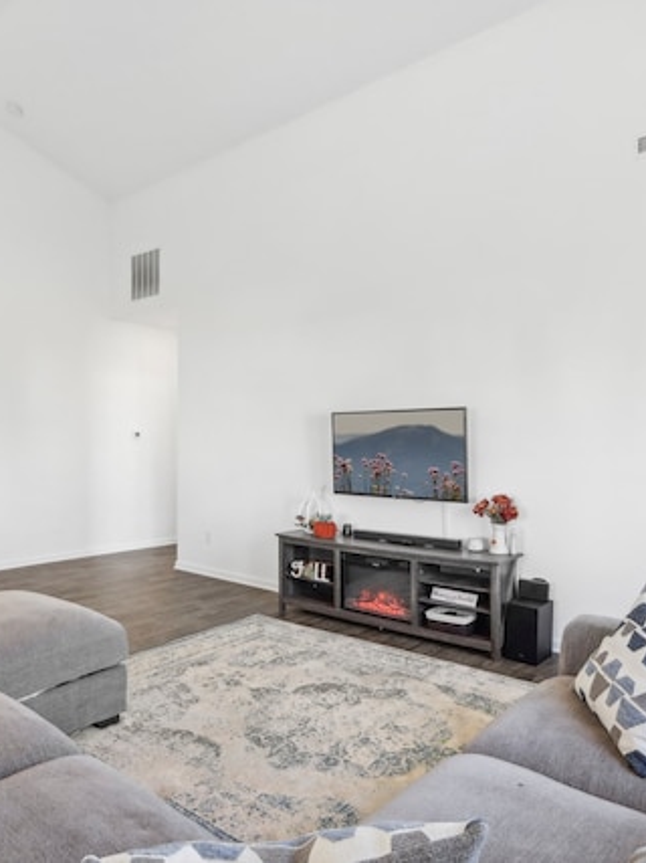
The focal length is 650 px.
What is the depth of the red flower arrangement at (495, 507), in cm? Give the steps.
Opposite edges: (471, 509), (519, 509)
True size ≈ 28.3 cm
Apparent size = 519 − 471 = 48 px
Depth = focal length × true size ÷ apparent size = 650 × 28.3 ÷ 48 = 383.2 cm
